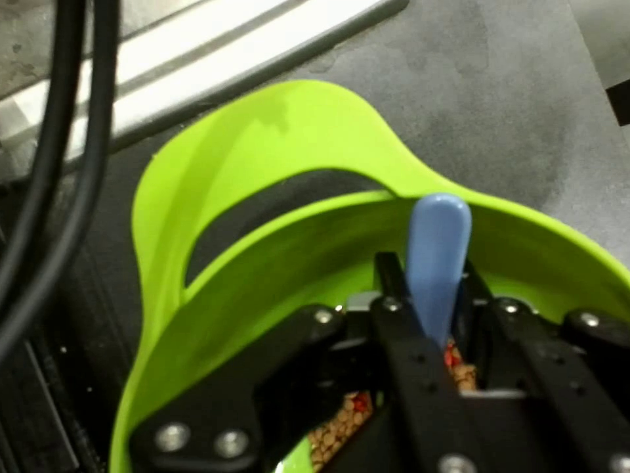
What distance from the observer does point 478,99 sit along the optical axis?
21.9 cm

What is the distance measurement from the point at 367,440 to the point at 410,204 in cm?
8.0

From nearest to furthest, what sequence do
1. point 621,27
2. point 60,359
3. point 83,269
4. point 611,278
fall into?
point 611,278
point 60,359
point 83,269
point 621,27

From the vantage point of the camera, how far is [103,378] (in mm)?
239

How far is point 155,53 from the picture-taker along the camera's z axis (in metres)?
0.226

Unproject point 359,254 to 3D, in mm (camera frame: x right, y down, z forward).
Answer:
(18, 7, 196)

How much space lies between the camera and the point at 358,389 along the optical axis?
124 millimetres

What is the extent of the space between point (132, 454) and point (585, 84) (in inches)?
8.99

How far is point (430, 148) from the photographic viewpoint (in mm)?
223

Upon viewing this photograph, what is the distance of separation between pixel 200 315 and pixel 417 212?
8.2 cm

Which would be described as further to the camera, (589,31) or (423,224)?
(589,31)

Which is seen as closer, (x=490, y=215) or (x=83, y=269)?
(x=490, y=215)

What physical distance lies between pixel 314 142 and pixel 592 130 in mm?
147

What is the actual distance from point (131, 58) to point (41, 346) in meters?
0.132

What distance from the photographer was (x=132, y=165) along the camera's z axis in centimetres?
23.7

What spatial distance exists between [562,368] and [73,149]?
226 mm

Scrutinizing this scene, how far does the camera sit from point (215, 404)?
3.55 inches

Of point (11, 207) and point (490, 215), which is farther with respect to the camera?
point (11, 207)

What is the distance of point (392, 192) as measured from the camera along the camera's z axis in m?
0.141

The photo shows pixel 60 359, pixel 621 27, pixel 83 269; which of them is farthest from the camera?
pixel 621 27

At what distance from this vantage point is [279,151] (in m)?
0.145

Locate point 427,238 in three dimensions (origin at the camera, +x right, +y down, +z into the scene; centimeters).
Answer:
(3.3, 0.0, 14.1)

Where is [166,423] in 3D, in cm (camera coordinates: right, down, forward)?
(-2.6, 3.3, 8.6)
